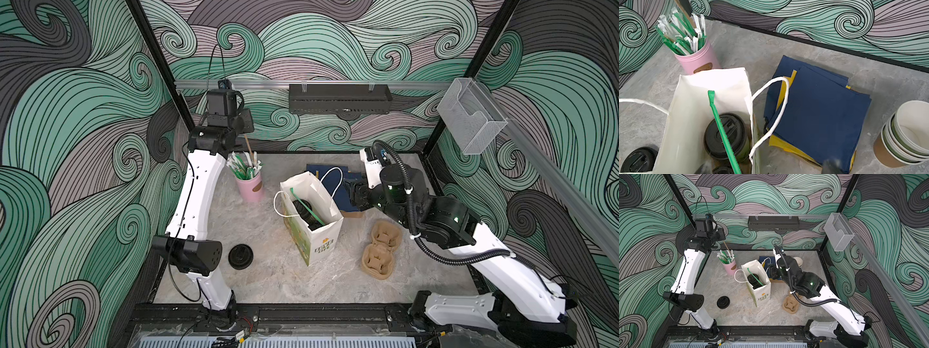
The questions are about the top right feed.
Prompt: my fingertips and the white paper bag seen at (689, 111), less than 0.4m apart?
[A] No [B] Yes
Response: B

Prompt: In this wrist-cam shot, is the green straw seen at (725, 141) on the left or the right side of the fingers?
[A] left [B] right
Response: A

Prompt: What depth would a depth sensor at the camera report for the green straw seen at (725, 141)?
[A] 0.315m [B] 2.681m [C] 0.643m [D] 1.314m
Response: A

